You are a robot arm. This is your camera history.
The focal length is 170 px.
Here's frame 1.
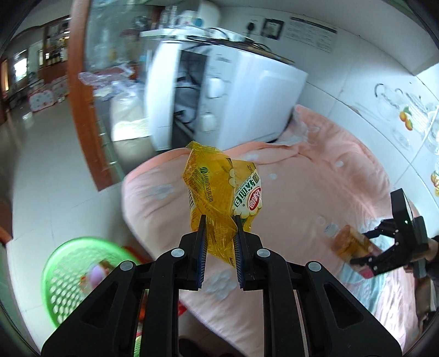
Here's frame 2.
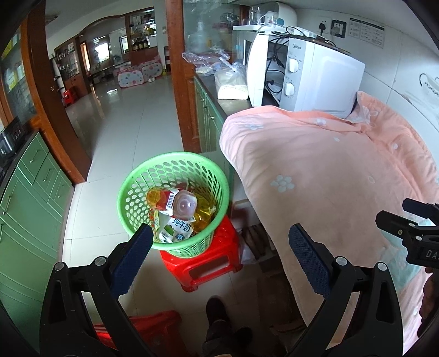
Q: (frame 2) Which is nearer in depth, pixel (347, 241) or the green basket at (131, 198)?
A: pixel (347, 241)
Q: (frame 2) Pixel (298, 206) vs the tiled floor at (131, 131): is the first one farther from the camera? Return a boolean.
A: false
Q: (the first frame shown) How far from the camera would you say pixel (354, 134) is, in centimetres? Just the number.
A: 39.3
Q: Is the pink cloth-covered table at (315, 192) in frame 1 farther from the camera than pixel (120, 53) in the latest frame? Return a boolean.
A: false
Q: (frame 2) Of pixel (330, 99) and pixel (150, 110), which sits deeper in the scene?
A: pixel (150, 110)
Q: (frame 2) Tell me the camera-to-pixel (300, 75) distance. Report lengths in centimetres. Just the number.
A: 34.2
